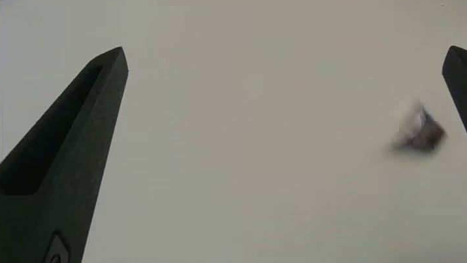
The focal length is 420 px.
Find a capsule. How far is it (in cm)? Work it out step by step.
Location: (418, 134)
Edge pixels: (402, 123), (437, 146)
Span in the image = √((437 − 402)² + (146 − 123)²) = 42 px
Real span ≈ 2.9 cm
Distance from the camera = focal length × real span / span in the image = 420 × 2.9 / 42 = 29.0 cm
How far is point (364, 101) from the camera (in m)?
0.324
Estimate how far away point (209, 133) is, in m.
0.358
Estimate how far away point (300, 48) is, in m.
0.351
